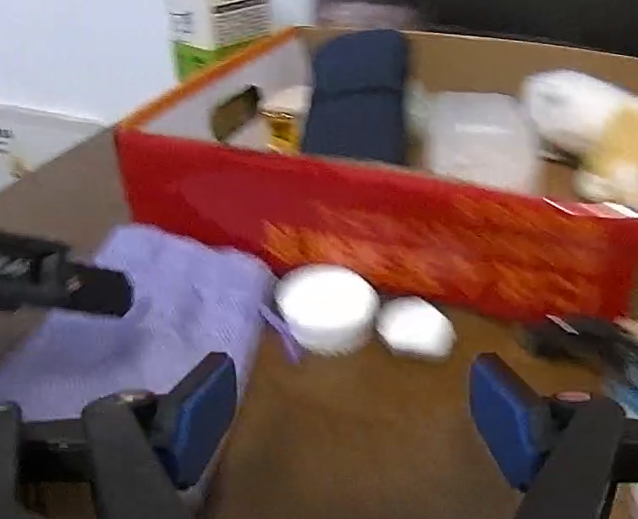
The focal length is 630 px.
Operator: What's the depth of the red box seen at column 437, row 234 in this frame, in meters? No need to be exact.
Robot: Roughly 0.26 meters
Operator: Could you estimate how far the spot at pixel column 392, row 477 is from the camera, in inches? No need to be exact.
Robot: Roughly 8 inches
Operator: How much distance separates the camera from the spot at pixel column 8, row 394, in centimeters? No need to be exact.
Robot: Roughly 21 centimeters
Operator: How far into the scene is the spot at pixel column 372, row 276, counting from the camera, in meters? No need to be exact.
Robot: Roughly 0.29 meters
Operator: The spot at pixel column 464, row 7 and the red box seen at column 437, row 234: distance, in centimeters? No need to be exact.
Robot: Roughly 29 centimeters
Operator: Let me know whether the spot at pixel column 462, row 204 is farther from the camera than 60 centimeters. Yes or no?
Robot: No
